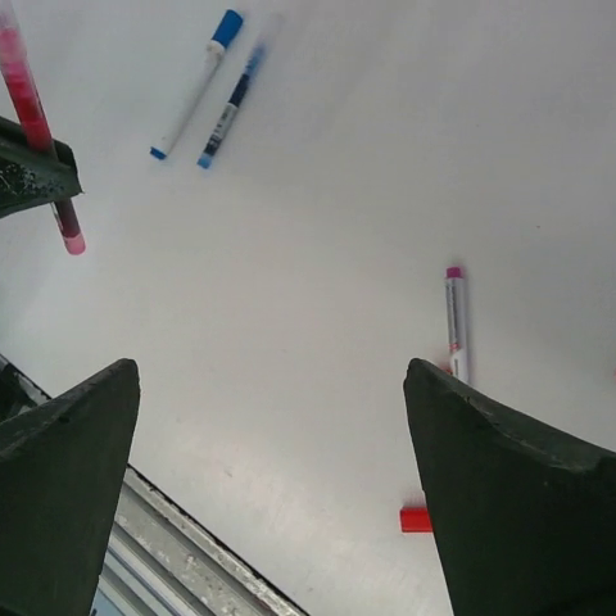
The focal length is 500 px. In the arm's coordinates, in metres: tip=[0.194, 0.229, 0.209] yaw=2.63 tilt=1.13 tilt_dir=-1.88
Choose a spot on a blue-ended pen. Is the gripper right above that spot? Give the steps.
Blue-ended pen: pixel (271, 28)
Spot straight below the gripper: (392, 388)
Offset right in the image ≈ -0.086 m
Offset up in the image ≈ 0.306 m
Image right, in the arm's axes = (cos(yaw), sin(yaw)) = (cos(2.63), sin(2.63)) = (-0.872, 0.490)
Image up, in the arm's axes = (-sin(yaw), cos(yaw)) = (-0.490, -0.872)
Move = offset right × image right + offset up × image up = -0.086 × (-0.872, 0.490) + 0.306 × (-0.490, -0.872) = (-0.075, -0.309) m
Target = tip + move = (0.194, 0.229) + (-0.075, -0.309) = (0.119, -0.080) m
Distance to move = √((-0.075)² + (-0.309)²) = 0.318 m
Lined up (within 0.02 m)? 0.318 ≥ 0.02, so no
